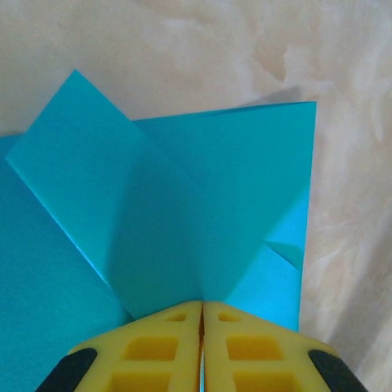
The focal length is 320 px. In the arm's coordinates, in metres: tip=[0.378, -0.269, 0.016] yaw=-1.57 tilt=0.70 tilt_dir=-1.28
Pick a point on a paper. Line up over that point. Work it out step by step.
Paper: at (188, 204)
Going straight down, the gripper lands at: (198, 314)
Offset right in the picture ≈ -0.006 m
Offset up in the picture ≈ 0.036 m
Picture right, in the arm's axes = (cos(yaw), sin(yaw)) = (cos(-1.57), sin(-1.57)) = (0.001, -1.000)
Picture up, in the arm's axes = (-sin(yaw), cos(yaw)) = (1.000, 0.001)
Move = offset right * picture right + offset up * picture up = -0.006 * (0.001, -1.000) + 0.036 * (1.000, 0.001) = (0.036, 0.006) m
New position = tip + move = (0.378, -0.269) + (0.036, 0.006) = (0.414, -0.263) m
Length of the move = sqrt(0.036^2 + 0.006^2) = 0.036 m
Lined up before moving (within 0.02 m)? 0.036 >= 0.02, so no
